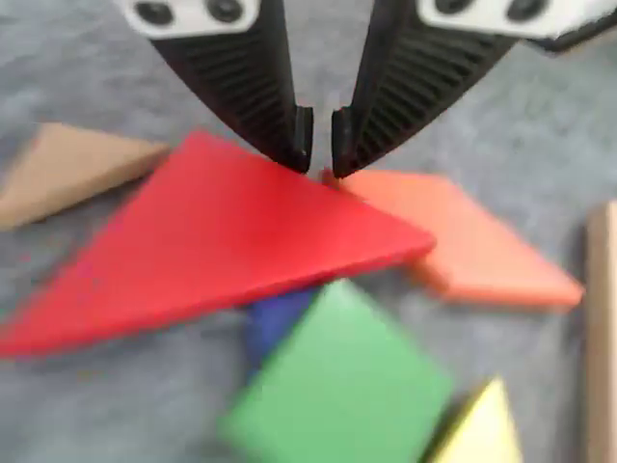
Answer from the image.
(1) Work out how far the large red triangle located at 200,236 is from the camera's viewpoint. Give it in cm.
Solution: 10 cm
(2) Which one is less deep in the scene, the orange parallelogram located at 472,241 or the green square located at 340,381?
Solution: The green square
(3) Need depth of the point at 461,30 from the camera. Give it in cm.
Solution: 8 cm
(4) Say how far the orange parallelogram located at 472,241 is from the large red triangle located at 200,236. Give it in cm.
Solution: 7 cm
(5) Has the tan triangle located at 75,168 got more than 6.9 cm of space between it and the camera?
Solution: Yes
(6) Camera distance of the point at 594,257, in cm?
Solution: 12 cm
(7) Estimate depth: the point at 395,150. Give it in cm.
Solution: 14 cm
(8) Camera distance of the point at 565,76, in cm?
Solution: 17 cm
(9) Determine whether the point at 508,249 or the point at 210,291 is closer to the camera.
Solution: The point at 210,291
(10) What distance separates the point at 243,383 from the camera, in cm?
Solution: 10 cm
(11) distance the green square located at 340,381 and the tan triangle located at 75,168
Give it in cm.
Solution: 9 cm
